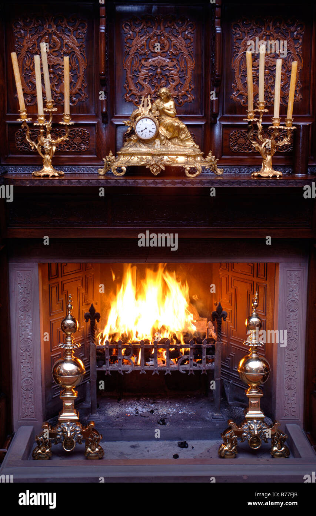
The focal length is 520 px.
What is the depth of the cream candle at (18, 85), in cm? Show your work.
Endpoints: (13, 52), (23, 110)
Physical span ≈ 31.1 cm
Apparent span = √((23 − 13)² + (110 − 52)²) = 59 px
Depth = focal length × physical span / apparent span = 520 × 31.1 / 59 = 274.1 cm
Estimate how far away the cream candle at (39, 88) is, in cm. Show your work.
Endpoints: (36, 55), (40, 115)
Physical span ≈ 31.3 cm
Apparent span = √((40 − 36)² + (115 − 55)²) = 60 px
Depth = focal length × physical span / apparent span = 520 × 31.3 / 60 = 271.3 cm
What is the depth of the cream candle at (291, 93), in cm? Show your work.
Endpoints: (295, 61), (289, 119)
Physical span ≈ 31.3 cm
Apparent span = √((295 − 289)² + (119 − 61)²) = 58 px
Depth = focal length × physical span / apparent span = 520 × 31.3 / 58 = 280.6 cm
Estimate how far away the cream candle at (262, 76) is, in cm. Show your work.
Endpoints: (262, 44), (261, 102)
Physical span ≈ 30.8 cm
Apparent span = √((262 − 261)² + (102 − 44)²) = 58 px
Depth = focal length × physical span / apparent span = 520 × 30.8 / 58 = 276.1 cm
